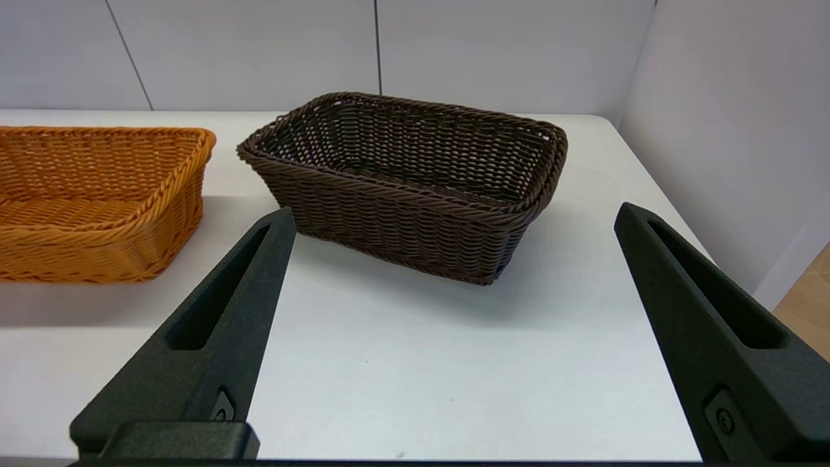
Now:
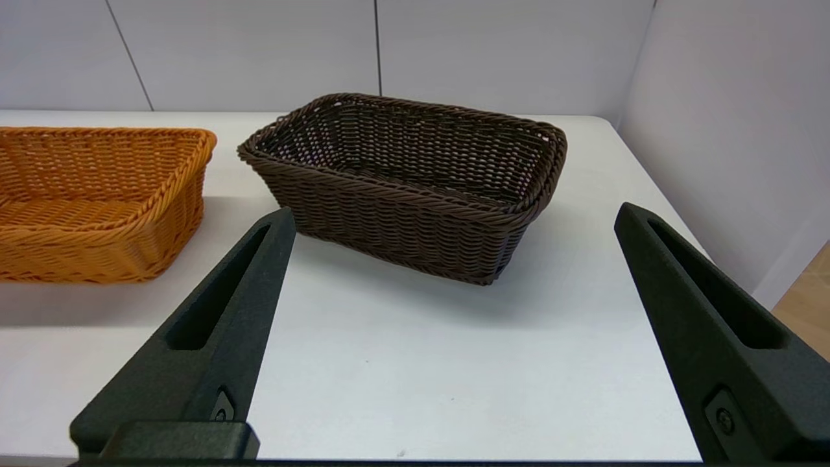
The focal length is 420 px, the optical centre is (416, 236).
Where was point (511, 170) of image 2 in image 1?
[511, 169]
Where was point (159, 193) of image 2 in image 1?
[158, 193]
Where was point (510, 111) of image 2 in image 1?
[510, 110]
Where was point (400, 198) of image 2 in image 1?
[400, 198]
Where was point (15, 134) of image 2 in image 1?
[14, 134]
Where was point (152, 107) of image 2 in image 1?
[151, 107]
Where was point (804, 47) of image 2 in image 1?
[806, 46]
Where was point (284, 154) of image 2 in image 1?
[283, 154]
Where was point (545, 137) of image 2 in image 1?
[545, 136]
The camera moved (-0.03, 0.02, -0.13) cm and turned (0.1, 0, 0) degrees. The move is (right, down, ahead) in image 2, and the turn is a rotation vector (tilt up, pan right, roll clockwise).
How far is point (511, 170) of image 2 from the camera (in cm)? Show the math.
Match in image 1: (511, 169)
Lens distortion: small
Corrected for the turn = (511, 169) rotated by (-0.1, 0, 0) degrees = (511, 170)
Parallax in x = 511 - 511 = 0 px, too small to triangulate
Depth by eye ≈ 46.4 cm
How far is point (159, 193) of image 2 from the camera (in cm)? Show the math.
Match in image 1: (158, 193)
Lens distortion: small
Corrected for the turn = (158, 193) rotated by (-0.1, 0, 0) degrees = (158, 194)
Parallax in x = 158 - 159 = -1 px, too small to triangulate
Depth by eye ≈ 36.7 cm
